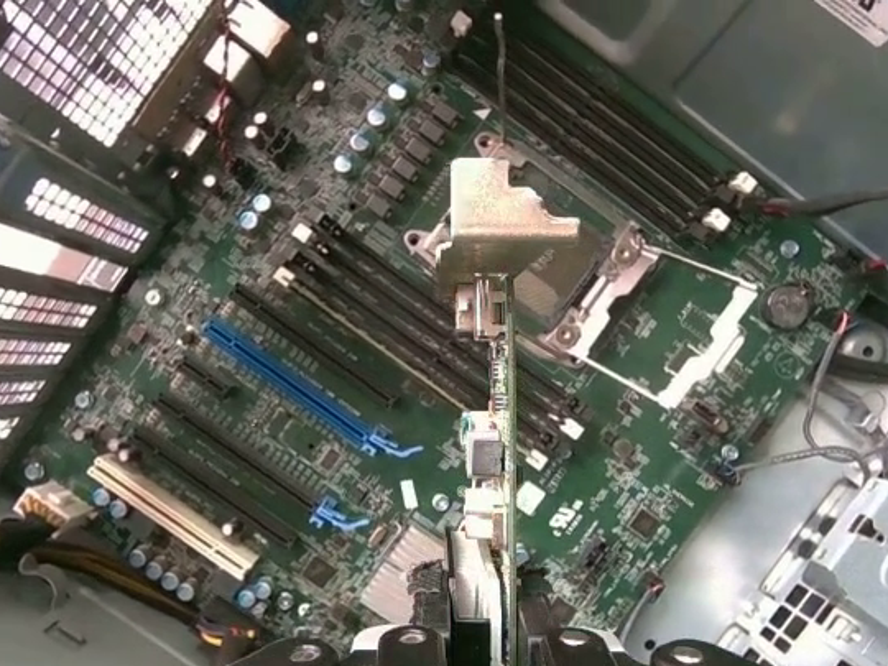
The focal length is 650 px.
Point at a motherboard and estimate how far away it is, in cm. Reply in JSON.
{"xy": [265, 434], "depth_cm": 30.5}
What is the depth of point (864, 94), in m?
0.224
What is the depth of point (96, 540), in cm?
30.4
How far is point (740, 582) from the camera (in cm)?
33.1
